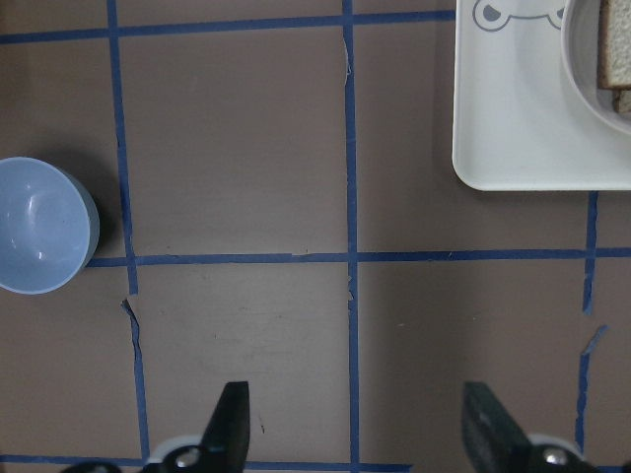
What side-to-side motion aligns the claw with the bread @ (614, 33)? Round it. Tell me briefly.
Answer: Approximately 26 cm to the right.
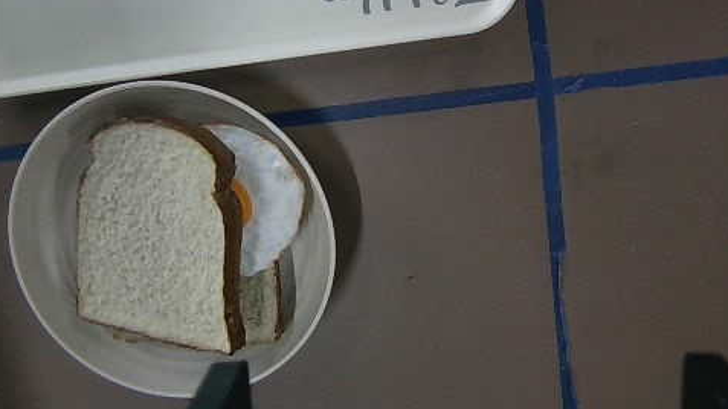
What side-to-side motion aligns the claw with the bread @ (159, 223)? Round it. Tell me briefly.
Answer: Approximately 15 cm to the left.
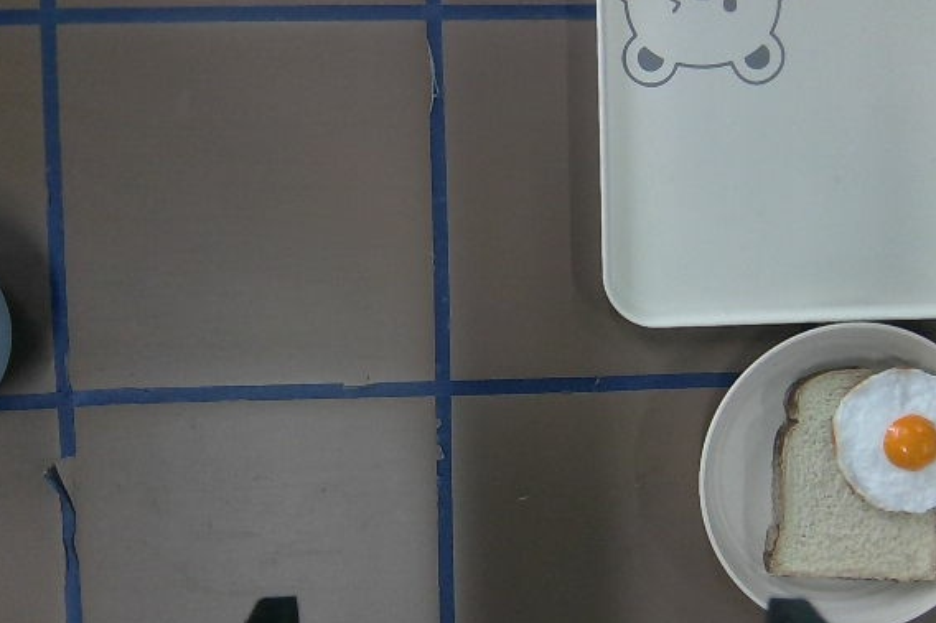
What side-to-side motion aligns the claw with the bread? Round it. Tell me briefly.
Answer: Approximately 21 cm to the right.
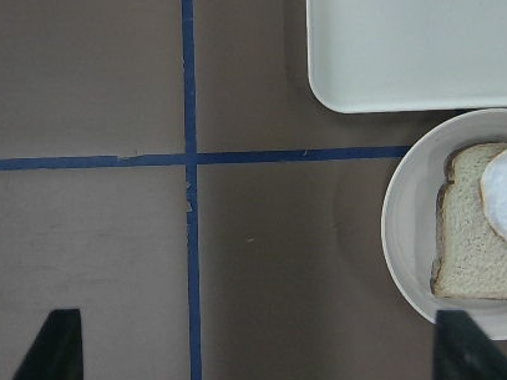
What side-to-side motion aligns the claw with the plate @ (409, 204)? Round it. Tell me briefly.
Answer: Approximately 16 cm to the right.
